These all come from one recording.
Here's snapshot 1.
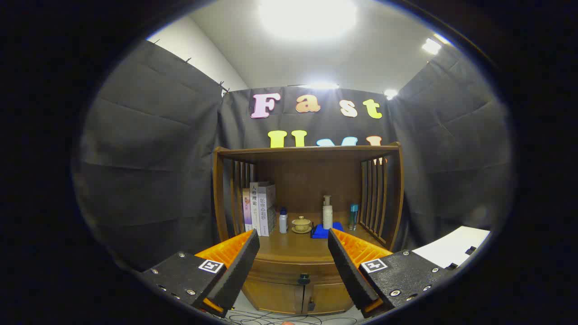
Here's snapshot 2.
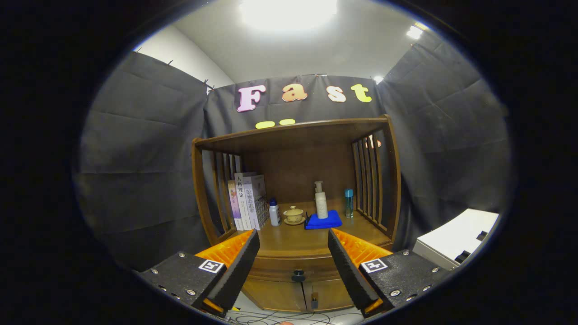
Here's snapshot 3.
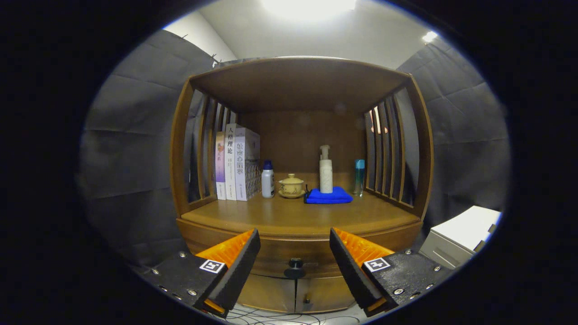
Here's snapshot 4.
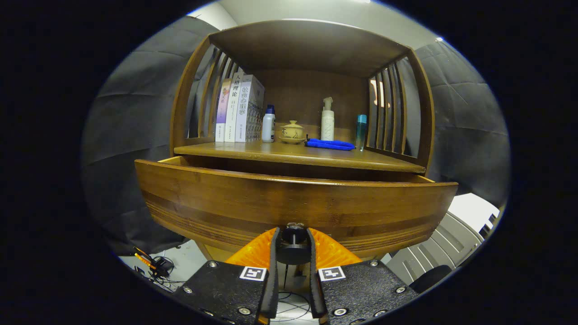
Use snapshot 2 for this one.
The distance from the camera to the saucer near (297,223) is 22 in.
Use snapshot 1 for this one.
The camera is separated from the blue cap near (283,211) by 24 in.
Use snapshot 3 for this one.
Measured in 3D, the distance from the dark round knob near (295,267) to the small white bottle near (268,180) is 12 in.
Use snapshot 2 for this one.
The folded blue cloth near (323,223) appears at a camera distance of 20 in.
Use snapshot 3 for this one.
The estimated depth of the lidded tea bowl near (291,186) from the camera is 18 in.
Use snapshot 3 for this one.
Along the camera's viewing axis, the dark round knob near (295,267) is 8 in out.
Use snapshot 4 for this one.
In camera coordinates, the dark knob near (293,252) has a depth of 4 in.
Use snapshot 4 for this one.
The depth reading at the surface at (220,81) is 13 in.
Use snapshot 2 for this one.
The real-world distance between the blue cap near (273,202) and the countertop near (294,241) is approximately 8 in.
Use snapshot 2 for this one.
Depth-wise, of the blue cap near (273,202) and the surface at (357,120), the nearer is the surface at (357,120).
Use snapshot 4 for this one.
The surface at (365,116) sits 17 in from the camera.
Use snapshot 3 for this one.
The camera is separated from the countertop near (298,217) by 13 in.
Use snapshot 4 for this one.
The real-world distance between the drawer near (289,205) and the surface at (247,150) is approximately 7 in.
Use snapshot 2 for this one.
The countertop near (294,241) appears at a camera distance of 17 in.
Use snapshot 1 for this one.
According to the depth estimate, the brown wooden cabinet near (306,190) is 28 in from the camera.
